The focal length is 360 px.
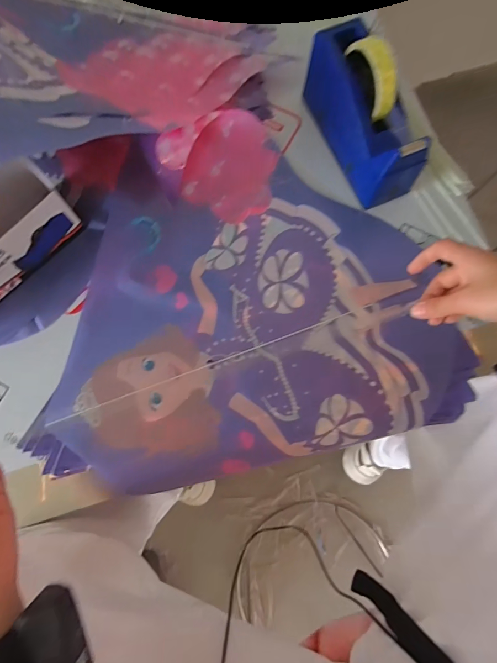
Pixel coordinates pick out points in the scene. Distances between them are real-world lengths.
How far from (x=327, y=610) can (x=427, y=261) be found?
767mm

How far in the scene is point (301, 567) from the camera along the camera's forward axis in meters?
0.798

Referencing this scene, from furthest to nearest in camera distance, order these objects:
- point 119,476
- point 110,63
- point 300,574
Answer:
1. point 300,574
2. point 110,63
3. point 119,476

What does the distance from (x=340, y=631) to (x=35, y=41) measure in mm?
816

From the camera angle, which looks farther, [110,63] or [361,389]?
[110,63]

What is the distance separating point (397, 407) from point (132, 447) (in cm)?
32.0

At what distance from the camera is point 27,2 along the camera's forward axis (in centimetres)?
49.4

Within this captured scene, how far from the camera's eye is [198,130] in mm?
463

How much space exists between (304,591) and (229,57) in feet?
3.322

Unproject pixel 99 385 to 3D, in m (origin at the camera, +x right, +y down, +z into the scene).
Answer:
(-0.181, 0.066, 0.433)

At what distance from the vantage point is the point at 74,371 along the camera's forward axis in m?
0.440

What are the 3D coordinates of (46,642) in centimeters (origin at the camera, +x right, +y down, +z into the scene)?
(-14.0, 21.5, 24.6)

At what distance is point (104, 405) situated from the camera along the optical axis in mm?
428

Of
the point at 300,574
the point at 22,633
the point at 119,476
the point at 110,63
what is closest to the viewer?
the point at 22,633

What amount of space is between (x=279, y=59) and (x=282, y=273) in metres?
0.323

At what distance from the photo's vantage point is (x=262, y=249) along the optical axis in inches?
18.75

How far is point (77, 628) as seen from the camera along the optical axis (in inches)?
10.18

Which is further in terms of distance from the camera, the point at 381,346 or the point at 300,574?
the point at 300,574

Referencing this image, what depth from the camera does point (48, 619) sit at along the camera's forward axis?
0.807ft

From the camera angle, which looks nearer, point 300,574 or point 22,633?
point 22,633

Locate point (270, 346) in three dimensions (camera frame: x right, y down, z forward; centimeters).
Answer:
(2.8, 1.8, 44.4)

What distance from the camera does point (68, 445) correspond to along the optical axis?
41.9 cm

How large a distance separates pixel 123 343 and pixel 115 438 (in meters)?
0.115
